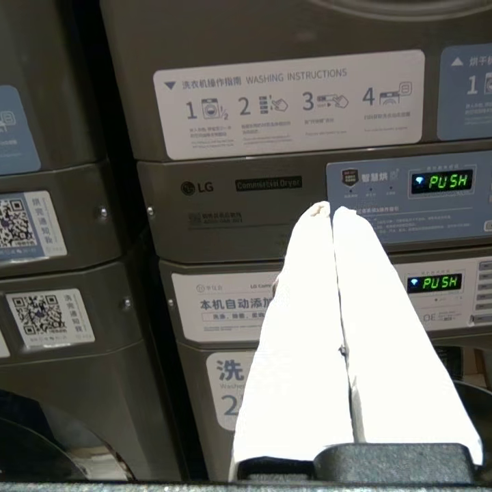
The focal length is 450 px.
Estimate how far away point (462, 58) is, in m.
0.46
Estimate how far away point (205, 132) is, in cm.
49.5
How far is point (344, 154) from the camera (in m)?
0.50
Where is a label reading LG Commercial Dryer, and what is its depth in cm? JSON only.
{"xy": [324, 103], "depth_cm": 48.0}
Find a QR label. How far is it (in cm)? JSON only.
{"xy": [51, 318], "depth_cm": 60.4}
